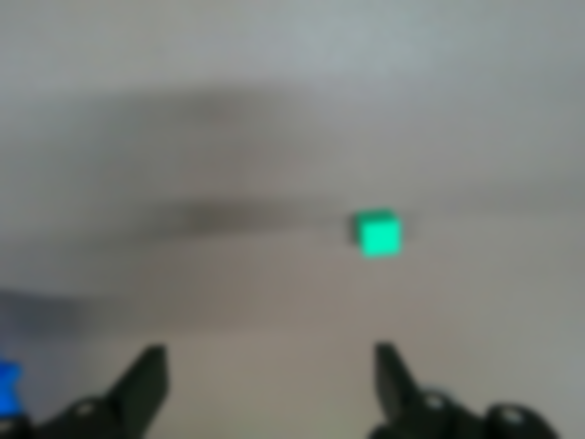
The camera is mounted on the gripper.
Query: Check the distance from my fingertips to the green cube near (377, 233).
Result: Approx. 8.2 inches
